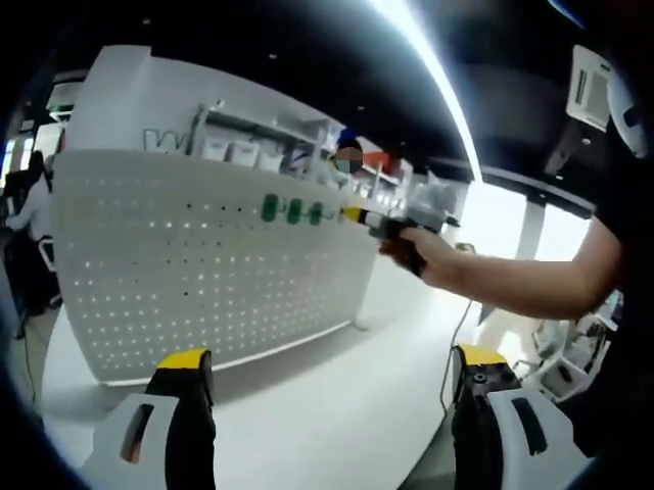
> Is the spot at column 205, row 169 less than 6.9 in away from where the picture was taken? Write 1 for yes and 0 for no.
0
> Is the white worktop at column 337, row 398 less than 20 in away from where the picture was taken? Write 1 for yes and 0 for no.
1
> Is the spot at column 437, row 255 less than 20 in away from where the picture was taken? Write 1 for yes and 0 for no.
1
